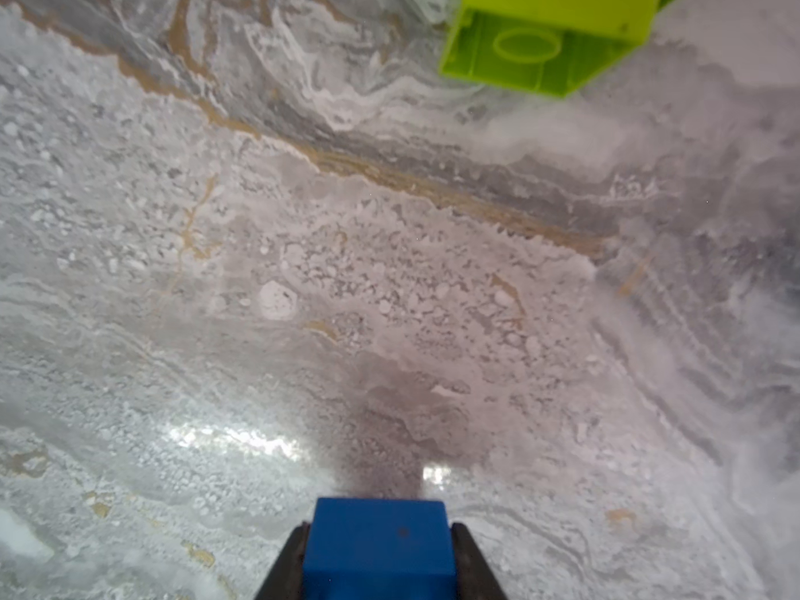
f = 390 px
> Turn this photo 90° to the right: does the lime-green lego at pixel (535,41) end up above or below the blue brick at pixel (379,553)?
below
> Picture a shutter sliding up over the image from the bottom. Which gets covered first: the lime-green lego at pixel (535,41) or the blue brick at pixel (379,553)?
the blue brick
> If the photo were rotated 180 degrees, which side of the lime-green lego at pixel (535,41) would the blue brick at pixel (379,553) be on, left or right?
right
